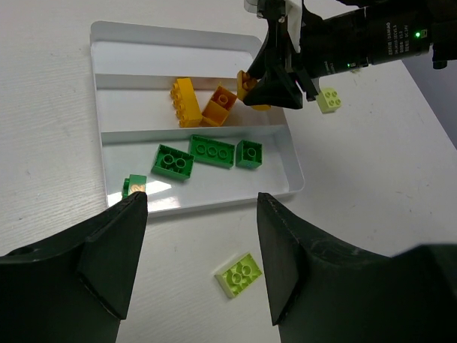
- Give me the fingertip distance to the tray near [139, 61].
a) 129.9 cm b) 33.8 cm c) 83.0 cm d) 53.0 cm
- b)
